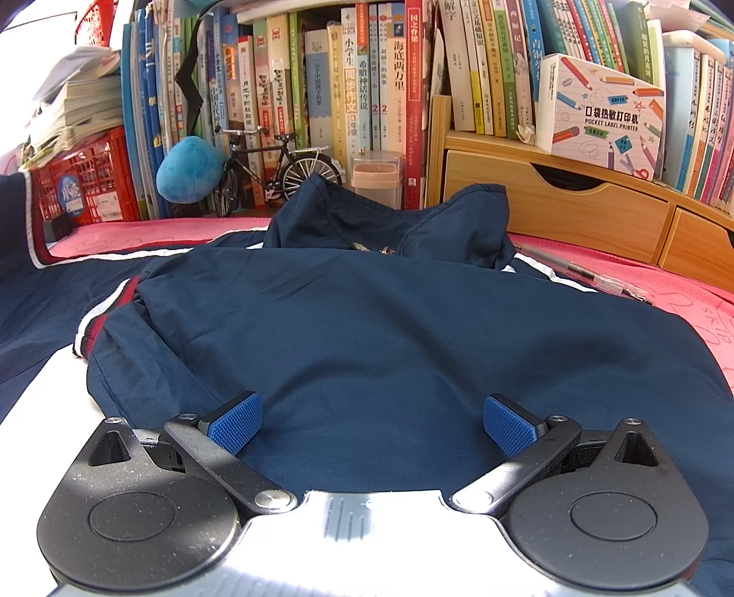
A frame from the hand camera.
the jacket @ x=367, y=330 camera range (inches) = 6.9
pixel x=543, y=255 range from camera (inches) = 10.6
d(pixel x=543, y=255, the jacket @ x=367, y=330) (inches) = 7.3
